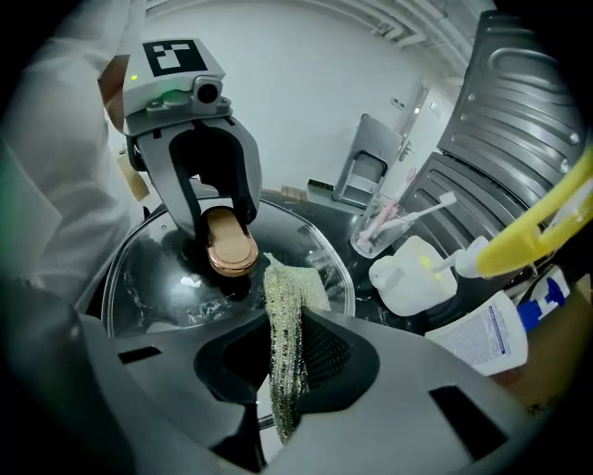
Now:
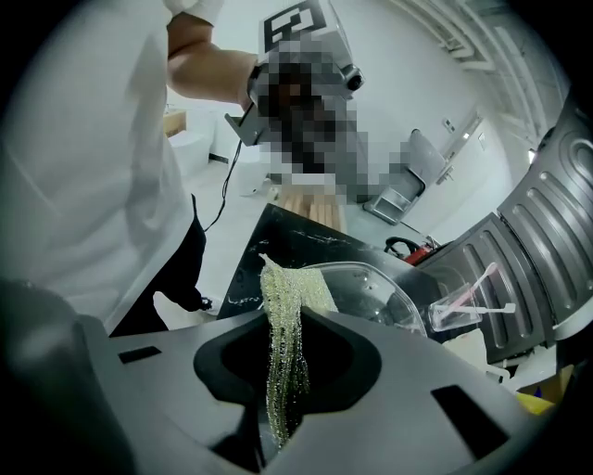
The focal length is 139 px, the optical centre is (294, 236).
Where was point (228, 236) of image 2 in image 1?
hidden
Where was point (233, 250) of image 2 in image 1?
hidden
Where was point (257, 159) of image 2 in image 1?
hidden
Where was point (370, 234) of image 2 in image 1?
hidden
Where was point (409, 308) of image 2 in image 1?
[309, 229]
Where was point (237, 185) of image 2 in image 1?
hidden
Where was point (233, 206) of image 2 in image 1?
hidden
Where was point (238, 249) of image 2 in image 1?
hidden
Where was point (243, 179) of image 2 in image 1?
hidden
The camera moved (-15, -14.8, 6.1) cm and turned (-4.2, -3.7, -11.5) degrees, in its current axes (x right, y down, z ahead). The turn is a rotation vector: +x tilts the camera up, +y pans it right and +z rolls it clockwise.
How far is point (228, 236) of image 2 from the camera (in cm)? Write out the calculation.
Same point in image 1: hidden, so can't triangulate
Estimated depth ≈ 110.3 cm
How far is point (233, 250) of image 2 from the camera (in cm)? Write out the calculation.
Same point in image 1: hidden, so can't triangulate
Estimated depth ≈ 104.7 cm
